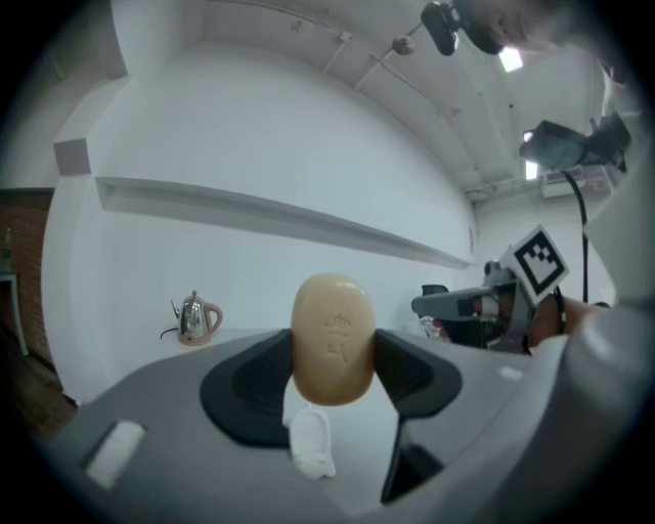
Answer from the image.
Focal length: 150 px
[INFO] the soap at (332, 338) observed depth: 8cm.
[INFO] nearer item, the spot at pixel (449, 296) vs the spot at pixel (369, 192): The spot at pixel (449, 296).
[INFO] measured depth of the spot at pixel (379, 345): 8cm.
[INFO] the spot at pixel (325, 225) to the soap at (332, 338) straight line: 96cm.
[INFO] the spot at pixel (431, 204) observed depth: 154cm.
[INFO] 3D dist the spot at pixel (231, 246) to the spot at pixel (431, 204): 195cm.
